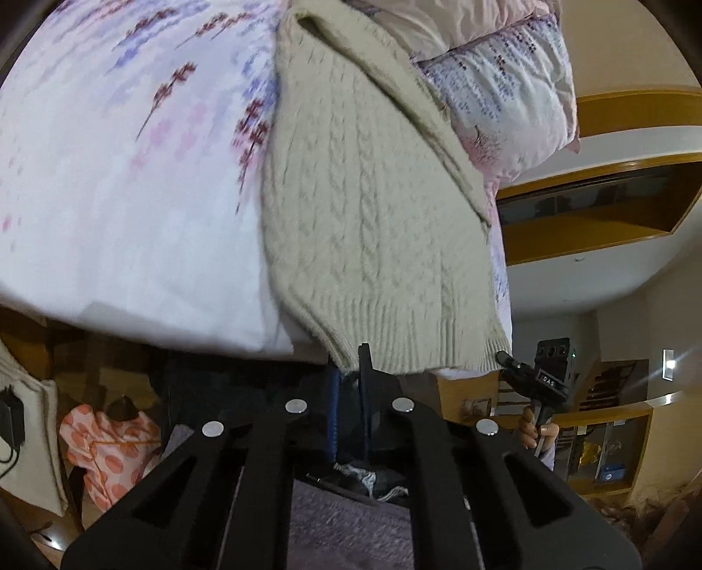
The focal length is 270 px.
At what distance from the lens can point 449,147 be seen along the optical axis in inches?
15.46

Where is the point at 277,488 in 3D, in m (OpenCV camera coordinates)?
(-0.015, 0.043, 0.044)

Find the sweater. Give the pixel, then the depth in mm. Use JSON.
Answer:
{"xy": [373, 197], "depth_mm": 193}

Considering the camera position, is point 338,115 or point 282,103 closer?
point 282,103

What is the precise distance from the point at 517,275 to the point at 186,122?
8.352 feet

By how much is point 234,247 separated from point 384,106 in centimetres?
23.1

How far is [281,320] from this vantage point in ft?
0.42

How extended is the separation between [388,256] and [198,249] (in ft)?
0.41

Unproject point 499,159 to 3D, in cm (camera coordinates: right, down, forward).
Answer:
(35.7, -30.1, 52.3)

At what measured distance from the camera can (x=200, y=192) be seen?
0.10m

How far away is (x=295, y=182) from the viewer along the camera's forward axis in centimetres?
13.9

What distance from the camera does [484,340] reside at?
34.3 cm

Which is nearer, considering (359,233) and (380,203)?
(359,233)

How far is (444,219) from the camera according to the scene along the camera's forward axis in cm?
29.9

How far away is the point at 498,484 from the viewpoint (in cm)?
3.9

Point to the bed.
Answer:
[109,197]

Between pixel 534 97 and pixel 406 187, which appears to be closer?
pixel 406 187

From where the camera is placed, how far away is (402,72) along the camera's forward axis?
312mm

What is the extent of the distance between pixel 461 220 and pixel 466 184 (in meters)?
0.12
